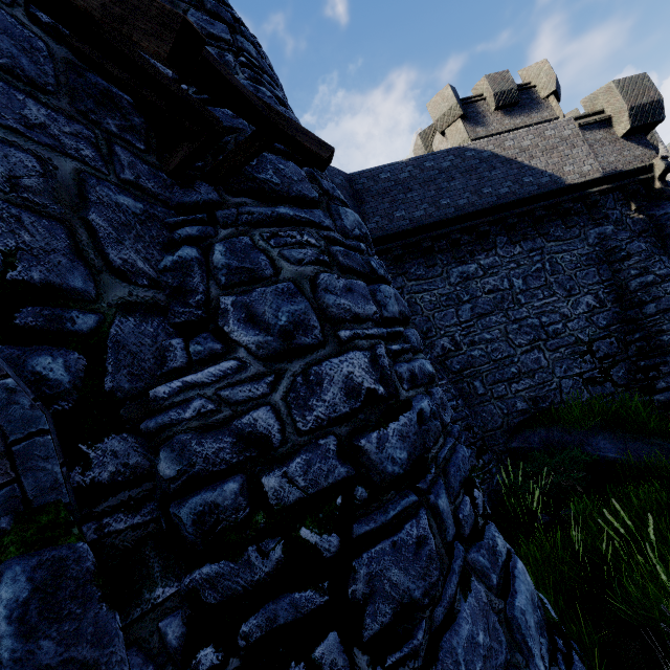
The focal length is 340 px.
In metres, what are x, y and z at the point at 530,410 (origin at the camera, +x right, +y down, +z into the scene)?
(5.80, 2.26, 9.95)

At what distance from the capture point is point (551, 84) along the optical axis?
55.4 ft

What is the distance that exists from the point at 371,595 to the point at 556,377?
10473 millimetres

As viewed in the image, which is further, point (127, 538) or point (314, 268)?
point (314, 268)

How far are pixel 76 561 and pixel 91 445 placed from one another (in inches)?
20.3

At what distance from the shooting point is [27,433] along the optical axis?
4.72 feet

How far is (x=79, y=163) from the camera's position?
2.21 m

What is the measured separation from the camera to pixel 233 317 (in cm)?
237

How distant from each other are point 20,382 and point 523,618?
390cm

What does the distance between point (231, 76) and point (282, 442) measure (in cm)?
240

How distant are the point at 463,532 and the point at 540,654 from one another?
3.31ft

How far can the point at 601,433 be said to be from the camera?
8.28 m

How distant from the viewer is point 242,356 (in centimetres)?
218

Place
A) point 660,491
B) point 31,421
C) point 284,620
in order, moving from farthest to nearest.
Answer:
point 660,491 > point 284,620 > point 31,421

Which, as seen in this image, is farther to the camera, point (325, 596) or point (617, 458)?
point (617, 458)

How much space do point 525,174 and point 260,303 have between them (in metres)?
12.4

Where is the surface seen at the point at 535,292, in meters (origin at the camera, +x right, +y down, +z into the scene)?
(6.48, -1.37, 10.82)

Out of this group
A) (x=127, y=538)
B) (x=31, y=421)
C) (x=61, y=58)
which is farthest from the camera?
(x=61, y=58)

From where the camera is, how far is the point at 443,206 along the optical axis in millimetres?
10992

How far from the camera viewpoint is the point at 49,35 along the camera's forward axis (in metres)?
2.38

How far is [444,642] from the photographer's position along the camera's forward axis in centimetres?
206

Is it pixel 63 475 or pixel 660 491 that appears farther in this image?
pixel 660 491

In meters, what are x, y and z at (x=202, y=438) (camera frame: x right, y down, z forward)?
(-0.76, 0.59, 1.91)
